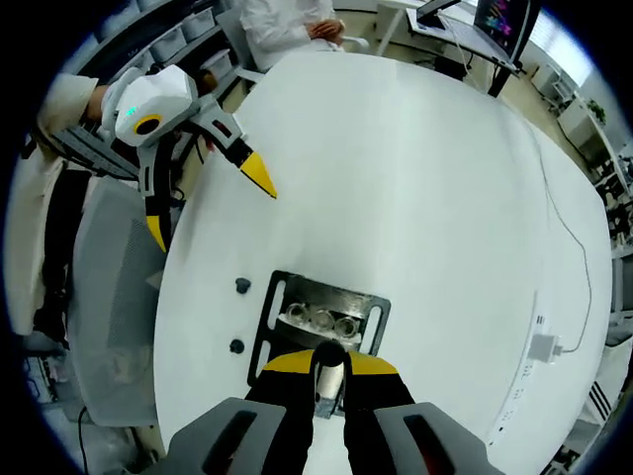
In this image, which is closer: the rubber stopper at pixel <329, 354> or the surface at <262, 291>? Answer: rubber stopper at pixel <329, 354>
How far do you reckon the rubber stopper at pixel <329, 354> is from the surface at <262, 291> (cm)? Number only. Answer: 14.1
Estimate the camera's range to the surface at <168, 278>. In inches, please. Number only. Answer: 9.7
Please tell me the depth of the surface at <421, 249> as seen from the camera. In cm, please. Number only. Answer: 22.8
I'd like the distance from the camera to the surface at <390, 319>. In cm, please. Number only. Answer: 21.7
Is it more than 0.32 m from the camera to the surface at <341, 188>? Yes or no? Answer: no
